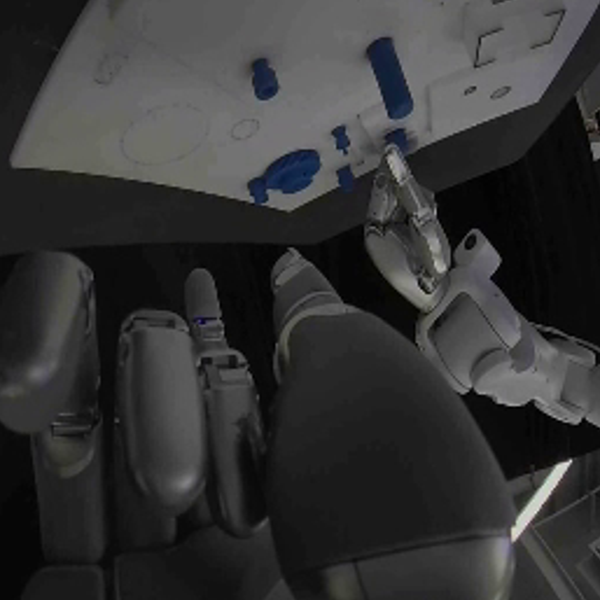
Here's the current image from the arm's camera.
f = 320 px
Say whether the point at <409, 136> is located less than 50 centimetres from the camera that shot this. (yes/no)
Yes.
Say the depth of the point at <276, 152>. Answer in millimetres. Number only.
289
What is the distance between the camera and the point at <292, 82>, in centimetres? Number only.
17.6
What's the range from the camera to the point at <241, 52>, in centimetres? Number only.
13.7
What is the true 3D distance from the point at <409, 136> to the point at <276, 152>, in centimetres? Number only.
16.2
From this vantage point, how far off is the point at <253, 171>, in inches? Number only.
12.1
